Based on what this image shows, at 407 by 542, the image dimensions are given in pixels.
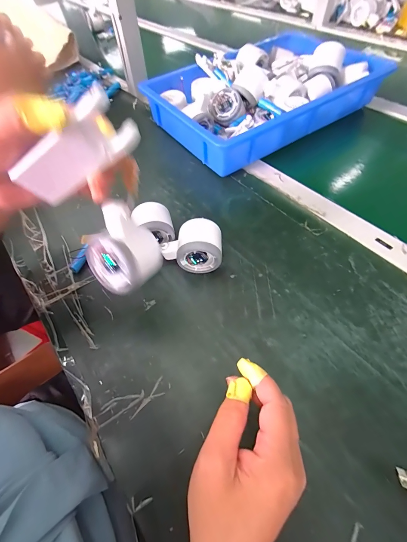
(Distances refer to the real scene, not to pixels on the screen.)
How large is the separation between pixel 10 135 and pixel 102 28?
3.552ft

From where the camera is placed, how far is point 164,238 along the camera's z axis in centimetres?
36.6

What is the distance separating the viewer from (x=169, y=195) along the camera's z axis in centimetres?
44.7

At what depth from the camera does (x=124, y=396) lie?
0.282m

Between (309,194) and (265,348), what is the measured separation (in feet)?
0.876

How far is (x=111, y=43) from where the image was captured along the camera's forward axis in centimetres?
89.1

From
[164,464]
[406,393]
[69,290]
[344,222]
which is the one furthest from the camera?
[344,222]

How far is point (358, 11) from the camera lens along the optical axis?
795 mm

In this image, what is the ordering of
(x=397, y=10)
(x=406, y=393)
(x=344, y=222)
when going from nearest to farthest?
(x=406, y=393), (x=344, y=222), (x=397, y=10)

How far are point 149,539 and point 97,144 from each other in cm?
32.2

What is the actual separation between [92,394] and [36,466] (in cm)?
7.3

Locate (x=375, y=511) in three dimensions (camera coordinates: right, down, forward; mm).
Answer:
(145, 204, 233)

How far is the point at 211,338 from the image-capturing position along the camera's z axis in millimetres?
315

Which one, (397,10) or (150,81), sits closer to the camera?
(150,81)

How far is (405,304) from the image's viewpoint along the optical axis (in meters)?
0.331

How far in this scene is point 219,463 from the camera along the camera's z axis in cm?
17.6

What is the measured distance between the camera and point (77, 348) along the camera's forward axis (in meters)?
0.310

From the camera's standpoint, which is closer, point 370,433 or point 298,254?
point 370,433

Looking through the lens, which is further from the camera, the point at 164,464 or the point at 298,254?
the point at 298,254

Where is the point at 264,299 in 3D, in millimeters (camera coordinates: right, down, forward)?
(77, 37, 340)

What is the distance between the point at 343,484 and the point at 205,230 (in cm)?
29.2

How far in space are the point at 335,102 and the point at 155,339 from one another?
50.2cm

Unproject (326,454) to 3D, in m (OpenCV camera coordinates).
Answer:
(0.114, 0.172, 0.253)
